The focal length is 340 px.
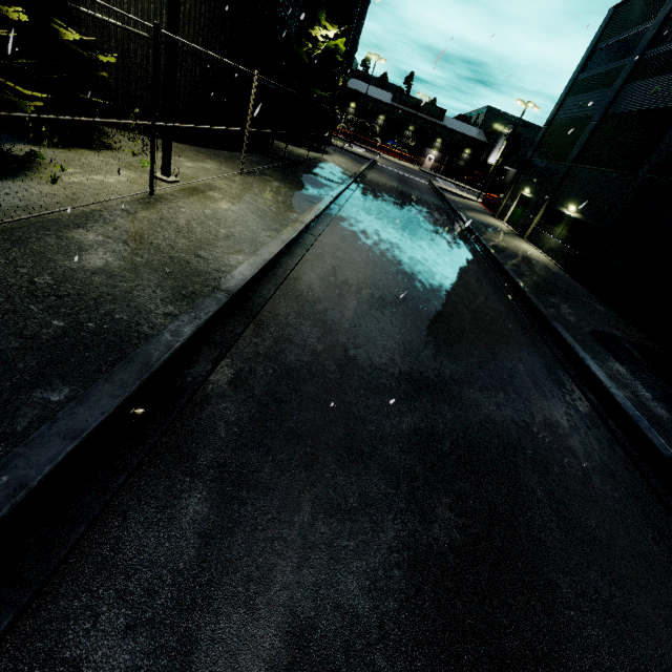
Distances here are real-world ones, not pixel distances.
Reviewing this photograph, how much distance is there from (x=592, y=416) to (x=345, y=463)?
5420mm

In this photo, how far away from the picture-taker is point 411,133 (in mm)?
65688

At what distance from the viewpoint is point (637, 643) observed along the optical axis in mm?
3082

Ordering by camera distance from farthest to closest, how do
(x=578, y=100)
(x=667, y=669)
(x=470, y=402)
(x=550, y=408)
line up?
(x=578, y=100) > (x=550, y=408) > (x=470, y=402) > (x=667, y=669)

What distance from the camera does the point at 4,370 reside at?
11.4 ft

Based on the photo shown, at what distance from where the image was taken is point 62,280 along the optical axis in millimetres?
4754

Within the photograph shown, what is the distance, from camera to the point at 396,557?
3010 millimetres

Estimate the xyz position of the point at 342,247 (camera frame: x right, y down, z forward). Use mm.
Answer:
(197, -2566, 9719)

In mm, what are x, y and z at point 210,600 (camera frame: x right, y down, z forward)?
(-878, 1848, 2352)

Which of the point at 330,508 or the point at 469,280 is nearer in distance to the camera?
the point at 330,508

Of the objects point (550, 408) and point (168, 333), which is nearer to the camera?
point (168, 333)

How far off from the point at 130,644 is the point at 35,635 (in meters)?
0.53

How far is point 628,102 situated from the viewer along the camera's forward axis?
1858 centimetres

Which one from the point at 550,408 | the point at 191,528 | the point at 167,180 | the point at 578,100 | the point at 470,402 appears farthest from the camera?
the point at 578,100

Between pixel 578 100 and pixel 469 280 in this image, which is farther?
pixel 578 100

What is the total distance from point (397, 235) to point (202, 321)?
10344 millimetres

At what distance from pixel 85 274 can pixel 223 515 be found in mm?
4341

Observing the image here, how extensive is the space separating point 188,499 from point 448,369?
15.2ft

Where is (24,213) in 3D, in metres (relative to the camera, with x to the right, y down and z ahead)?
(-5.03, -1.98, 5.43)

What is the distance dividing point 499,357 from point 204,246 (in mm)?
6762

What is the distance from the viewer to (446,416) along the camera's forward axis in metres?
4.89

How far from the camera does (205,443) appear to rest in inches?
130

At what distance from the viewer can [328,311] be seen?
20.7ft
